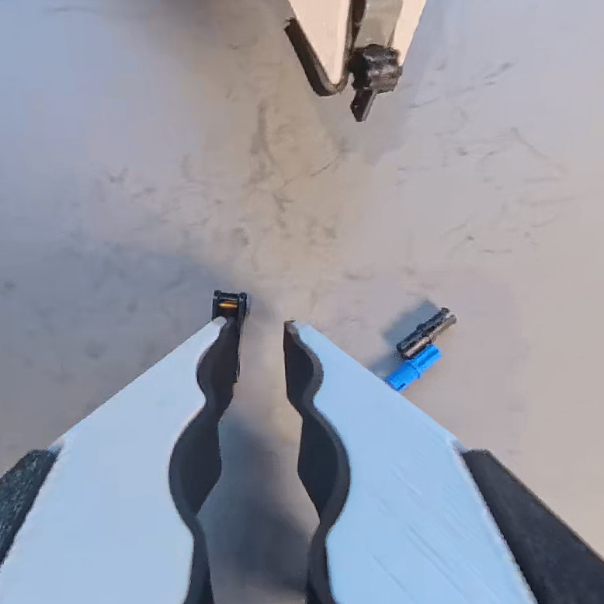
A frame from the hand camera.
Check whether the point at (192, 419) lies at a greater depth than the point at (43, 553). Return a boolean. true
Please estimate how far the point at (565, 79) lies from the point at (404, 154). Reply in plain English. Looks like 2.0 inches.
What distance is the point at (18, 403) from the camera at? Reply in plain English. Approximately 6.1 inches.
